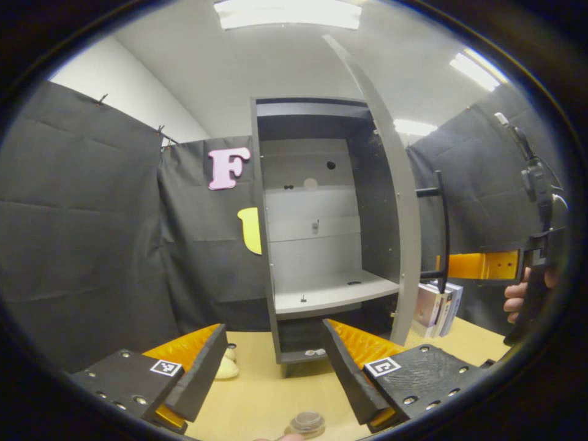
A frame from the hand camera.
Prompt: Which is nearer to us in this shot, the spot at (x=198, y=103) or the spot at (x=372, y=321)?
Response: Looks like the spot at (x=372, y=321).

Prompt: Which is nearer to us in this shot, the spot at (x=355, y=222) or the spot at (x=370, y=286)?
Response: Looks like the spot at (x=370, y=286).

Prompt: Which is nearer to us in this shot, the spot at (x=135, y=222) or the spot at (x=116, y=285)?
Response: Looks like the spot at (x=116, y=285).

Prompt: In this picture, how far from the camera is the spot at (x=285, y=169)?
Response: I'd say 74.4 centimetres.

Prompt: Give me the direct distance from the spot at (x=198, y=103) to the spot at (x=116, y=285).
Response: Somewhere around 260.9 centimetres.

